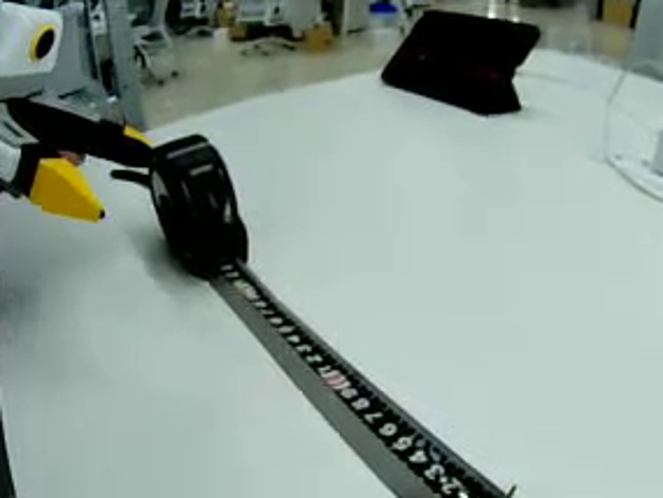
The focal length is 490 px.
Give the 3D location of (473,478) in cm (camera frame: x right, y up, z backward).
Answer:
(5.4, -9.0, -17.2)

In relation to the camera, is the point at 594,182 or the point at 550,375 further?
the point at 594,182

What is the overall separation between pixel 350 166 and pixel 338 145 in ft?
0.176

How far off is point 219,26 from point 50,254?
523.5 centimetres

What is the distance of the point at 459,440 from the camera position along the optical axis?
0.653ft

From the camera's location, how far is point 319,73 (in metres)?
3.281

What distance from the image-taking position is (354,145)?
1.578ft

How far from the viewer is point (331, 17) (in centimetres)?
425.4

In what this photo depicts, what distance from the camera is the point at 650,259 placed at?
29.9 cm

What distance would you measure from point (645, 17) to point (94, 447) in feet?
4.148

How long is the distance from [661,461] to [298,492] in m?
0.164

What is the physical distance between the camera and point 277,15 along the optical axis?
434.9 centimetres

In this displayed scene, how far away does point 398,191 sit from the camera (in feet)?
1.296

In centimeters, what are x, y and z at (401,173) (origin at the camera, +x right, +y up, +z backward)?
(6.0, 6.6, -42.3)

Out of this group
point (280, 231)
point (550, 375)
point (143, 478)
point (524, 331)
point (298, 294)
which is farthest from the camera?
point (280, 231)

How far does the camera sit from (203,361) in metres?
0.251

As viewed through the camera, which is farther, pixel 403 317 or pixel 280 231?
pixel 280 231

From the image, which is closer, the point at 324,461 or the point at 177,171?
the point at 324,461

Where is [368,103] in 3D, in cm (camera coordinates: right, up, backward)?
(4.4, 18.2, -59.6)

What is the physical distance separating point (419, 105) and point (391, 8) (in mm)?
4485

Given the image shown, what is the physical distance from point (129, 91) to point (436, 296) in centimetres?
97.1

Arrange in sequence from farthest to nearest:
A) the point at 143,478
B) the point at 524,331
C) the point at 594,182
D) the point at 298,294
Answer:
the point at 594,182 → the point at 298,294 → the point at 524,331 → the point at 143,478

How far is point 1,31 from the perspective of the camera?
250 millimetres
